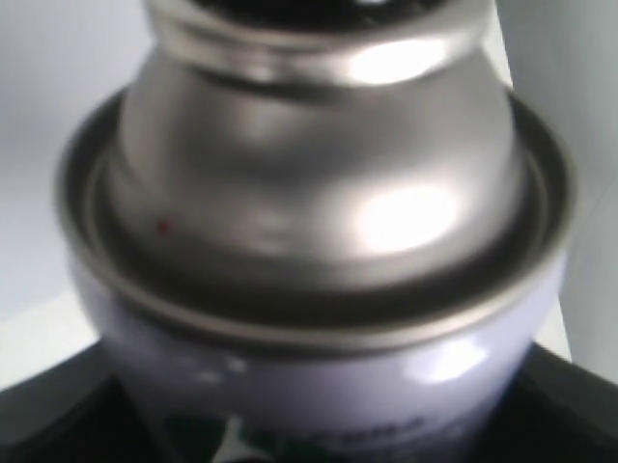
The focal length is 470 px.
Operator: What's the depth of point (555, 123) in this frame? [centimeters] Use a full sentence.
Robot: Along the camera's viewing axis, point (555, 123) is 44.6 cm out.
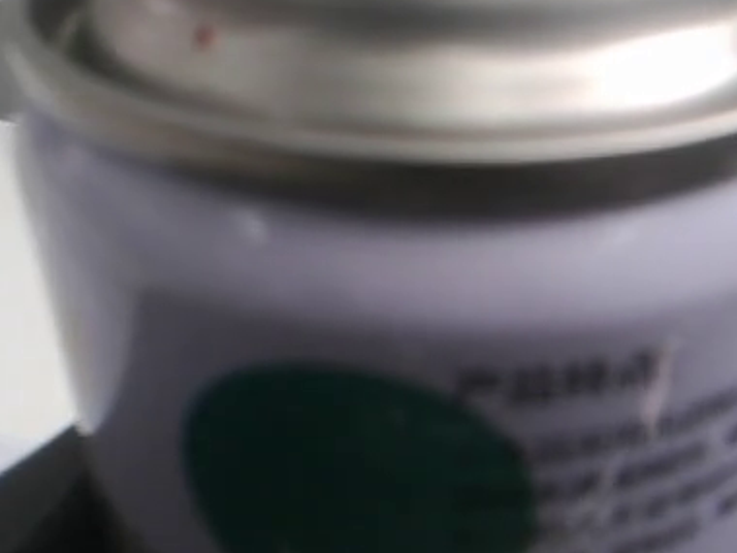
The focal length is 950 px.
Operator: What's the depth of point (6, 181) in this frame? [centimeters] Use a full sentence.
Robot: Along the camera's viewing axis, point (6, 181) is 45.8 cm out.
